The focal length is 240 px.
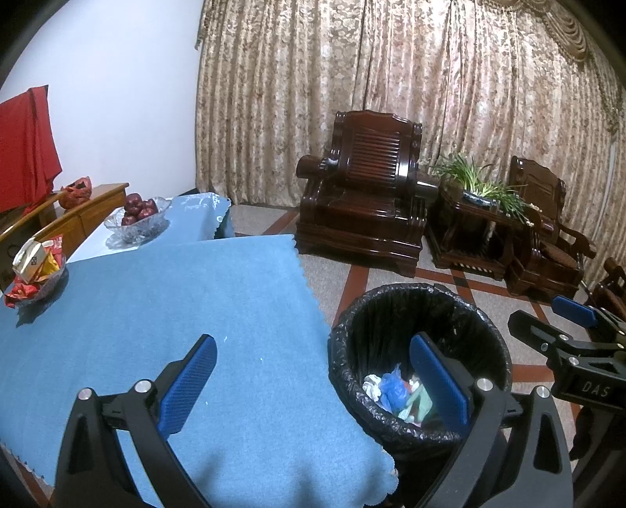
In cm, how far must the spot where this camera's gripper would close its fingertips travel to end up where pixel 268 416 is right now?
22.9

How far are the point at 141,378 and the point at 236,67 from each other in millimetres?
2556

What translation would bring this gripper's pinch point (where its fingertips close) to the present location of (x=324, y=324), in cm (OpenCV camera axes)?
(2.1, 7.4, 30.3)

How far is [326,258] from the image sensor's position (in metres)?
1.555

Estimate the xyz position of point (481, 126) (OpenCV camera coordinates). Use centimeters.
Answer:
(140.3, -117.0, 137.7)

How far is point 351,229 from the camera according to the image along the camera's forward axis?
140.9cm

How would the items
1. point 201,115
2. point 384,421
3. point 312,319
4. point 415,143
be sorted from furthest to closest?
point 201,115
point 415,143
point 312,319
point 384,421

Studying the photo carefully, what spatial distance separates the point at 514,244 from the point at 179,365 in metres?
1.995

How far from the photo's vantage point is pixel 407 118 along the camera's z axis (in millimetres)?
1606

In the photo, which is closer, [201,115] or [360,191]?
[360,191]

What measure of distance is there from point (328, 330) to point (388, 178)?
5.246 feet

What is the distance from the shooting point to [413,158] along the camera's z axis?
62.25 inches

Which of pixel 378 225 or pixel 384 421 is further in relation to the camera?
pixel 378 225

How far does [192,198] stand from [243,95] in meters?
1.557

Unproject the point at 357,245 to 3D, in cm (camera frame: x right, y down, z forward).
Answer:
(26.5, -12.3, 143.2)

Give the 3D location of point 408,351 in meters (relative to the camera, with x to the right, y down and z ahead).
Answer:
(0.230, 0.207, 0.524)

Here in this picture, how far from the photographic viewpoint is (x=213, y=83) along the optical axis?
1.787m

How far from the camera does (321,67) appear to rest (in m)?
1.530

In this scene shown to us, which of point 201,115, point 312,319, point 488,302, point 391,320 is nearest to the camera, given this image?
point 312,319

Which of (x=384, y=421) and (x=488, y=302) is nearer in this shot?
(x=384, y=421)

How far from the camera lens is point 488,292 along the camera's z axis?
4.297 feet

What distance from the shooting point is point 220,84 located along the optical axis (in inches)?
69.94

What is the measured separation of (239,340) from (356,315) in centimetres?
20.9

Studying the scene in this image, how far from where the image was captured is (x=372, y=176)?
68.18 inches

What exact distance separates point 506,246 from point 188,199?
2068 millimetres

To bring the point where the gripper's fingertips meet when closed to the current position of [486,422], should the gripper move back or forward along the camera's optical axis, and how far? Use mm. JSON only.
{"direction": "back", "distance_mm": 87}

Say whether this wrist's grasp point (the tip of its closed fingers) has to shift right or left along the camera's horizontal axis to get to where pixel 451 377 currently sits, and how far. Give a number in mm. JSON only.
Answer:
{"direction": "right", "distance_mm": 51}
